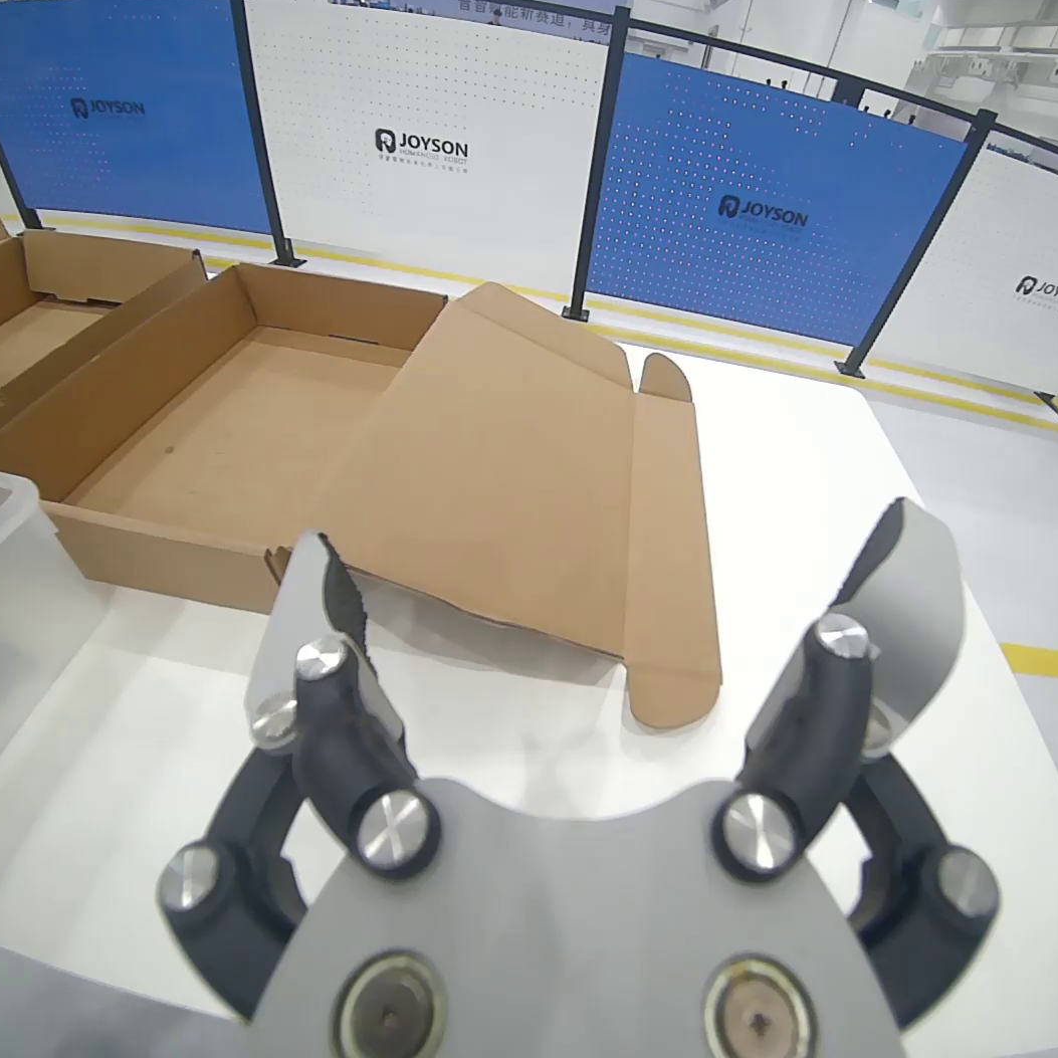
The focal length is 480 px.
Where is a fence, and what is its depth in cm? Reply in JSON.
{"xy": [914, 227], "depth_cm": 201.0}
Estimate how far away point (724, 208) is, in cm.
207.0
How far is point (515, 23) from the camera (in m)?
1.761
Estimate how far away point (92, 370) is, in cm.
32.4
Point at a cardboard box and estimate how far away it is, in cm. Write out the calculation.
Location: (494, 470)
Edges: (76, 373), (706, 541)
Size in pixels = √((706 - 76)² + (541 - 373)²) = 652 px
True size ≈ 48.2 cm
Distance from the camera = focal length × true size / size in pixels = 480 × 48.2 / 652 = 35.5 cm
